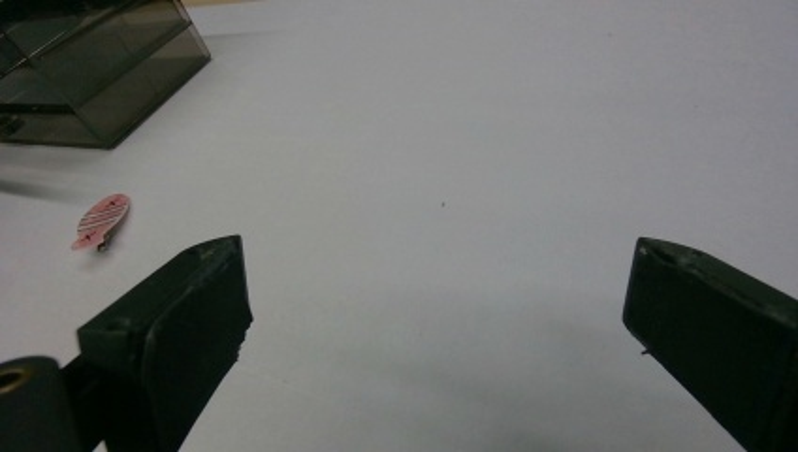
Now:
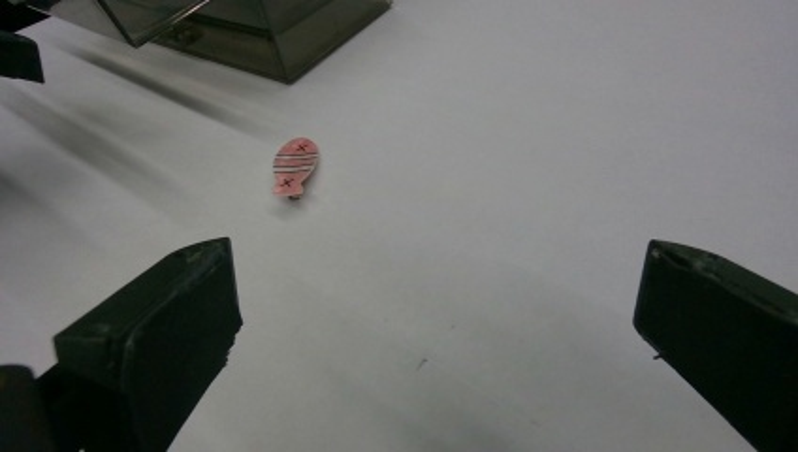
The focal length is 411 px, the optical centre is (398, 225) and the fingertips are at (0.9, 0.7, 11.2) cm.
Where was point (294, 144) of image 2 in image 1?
[106, 201]
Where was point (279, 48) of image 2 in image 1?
[84, 118]
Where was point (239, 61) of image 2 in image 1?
[61, 138]
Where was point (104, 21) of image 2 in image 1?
out of view
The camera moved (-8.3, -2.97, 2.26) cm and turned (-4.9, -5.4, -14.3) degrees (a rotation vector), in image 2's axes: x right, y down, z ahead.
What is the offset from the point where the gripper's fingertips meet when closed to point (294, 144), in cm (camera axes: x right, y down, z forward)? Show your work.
In image 1: (106, 201)
Lens distortion: small
With the camera's turn undone = (106, 201) rotated by (4.9, 5.4, 14.3) degrees = (175, 104)
Shift in x = 175 - 294 = -119 px
Pixels from centre = 175 - 398 = -223 px
Depth = (focal length * move right - pixels from centre * move ahead) / shift = (411 * (-8.3) - (-223) * 2.26) / (-119) = (-3411.3 - (-503.98)) / (-119) = -2907.32 / (-119) = 24.4 cm
Right of the camera = (x - centre x) * depth / focal length = (294 - 398) * 24.4 / 411 = -6.2 cm
Down from the camera = (y - centre y) * depth / focal length = (144 - 225) * 24.4 / 411 = -4.8 cm
Offset = (right, down, depth) - fingertips = (-6.2, -4.8, 24.4) - (0.9, 0.7, 11.2) = (-7.1, -5.5, 13.2) cm
If I closed now, would that point be between the fingertips? no
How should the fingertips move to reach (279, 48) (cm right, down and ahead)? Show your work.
In image 1: (84, 118)
Lens distortion: small
With the camera's turn undone = (84, 118) rotated by (4.9, 5.4, 14.3) degrees = (170, 19)
Shift in x = 170 - 279 = -109 px
Pixels from centre = 170 - 398 = -228 px
Depth = (focal length * move right - pixels from centre * move ahead) / shift = (411 * (-8.3) - (-228) * 2.26) / (-109) = (-3411.3 - (-515.28)) / (-109) = -2896.02 / (-109) = 26.6 cm
Right of the camera ~ -7.8 cm
Down from the camera ~ -11.6 cm
Offset = (right, down, depth) - fingertips = (-7.8, -11.6, 26.6) - (0.9, 0.7, 11.2) = (-8.7, -12.3, 15.4) cm
If I closed now, would that point be between the fingertips? no
